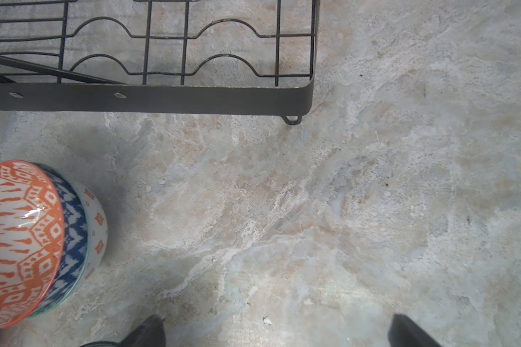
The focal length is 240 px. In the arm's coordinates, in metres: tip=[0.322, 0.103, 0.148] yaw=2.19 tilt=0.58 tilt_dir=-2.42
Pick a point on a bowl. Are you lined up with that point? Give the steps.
Bowl: at (8, 211)
Spot straight below the gripper: (292, 264)
Offset right in the image ≈ -0.202 m
Offset up in the image ≈ 0.043 m
Image right, in the arm's axes = (cos(yaw), sin(yaw)) = (cos(2.19), sin(2.19)) = (-0.580, 0.814)
Image up, in the arm's axes = (-sin(yaw), cos(yaw)) = (-0.814, -0.580)
Move = offset right × image right + offset up × image up = -0.202 × (-0.580, 0.814) + 0.043 × (-0.814, -0.580) = (0.082, -0.189) m
Goal = tip + move = (0.322, 0.103) + (0.082, -0.189) = (0.404, -0.086) m
Distance to move = √(0.082² + (-0.189)²) = 0.206 m
Lined up (within 0.02 m)? 0.206 ≥ 0.02, so no
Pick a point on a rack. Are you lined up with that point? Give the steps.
Rack: at (58, 45)
Spot straight below the gripper: (292, 264)
Offset right in the image ≈ -0.261 m
Offset up in the image ≈ 0.218 m
Image right, in the arm's axes = (cos(yaw), sin(yaw)) = (cos(2.19), sin(2.19)) = (-0.580, 0.814)
Image up, in the arm's axes = (-sin(yaw), cos(yaw)) = (-0.814, -0.580)
Move = offset right × image right + offset up × image up = -0.261 × (-0.580, 0.814) + 0.218 × (-0.814, -0.580) = (-0.026, -0.339) m
Goal = tip + move = (0.322, 0.103) + (-0.026, -0.339) = (0.296, -0.236) m
Distance to move = √((-0.026)² + (-0.339)²) = 0.340 m
Lined up (within 0.02 m)? 0.340 ≥ 0.02, so no
